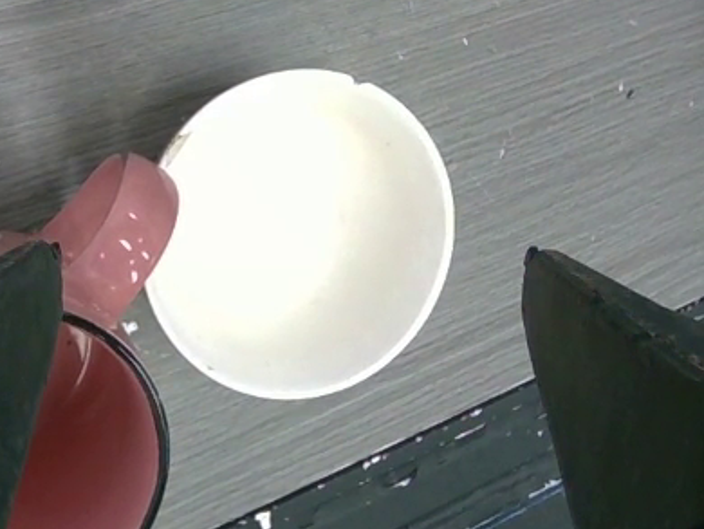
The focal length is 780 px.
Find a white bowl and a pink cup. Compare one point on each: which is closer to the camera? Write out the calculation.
White bowl: pixel (300, 273), depth ≈ 31.7 cm
Pink cup: pixel (98, 454), depth ≈ 22.6 cm
Compare the depths: 22.6 < 31.7
Answer: pink cup
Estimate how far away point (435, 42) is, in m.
0.354
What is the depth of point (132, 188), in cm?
20.8
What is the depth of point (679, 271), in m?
0.419
